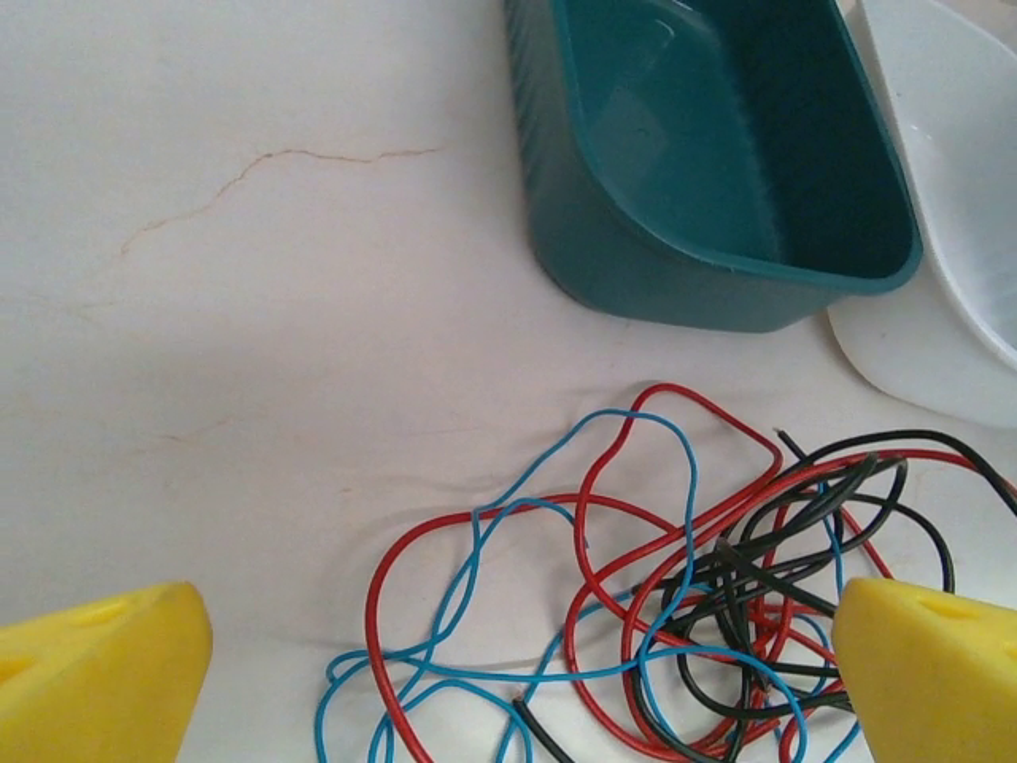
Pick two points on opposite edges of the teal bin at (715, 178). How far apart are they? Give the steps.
Actual size ~ 16.0 cm
Opposite edges: (523, 166), (898, 166)
Size in the image = 898 - 523 = 375 px
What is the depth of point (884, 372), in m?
0.29
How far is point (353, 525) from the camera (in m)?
0.19
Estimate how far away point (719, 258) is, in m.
0.20
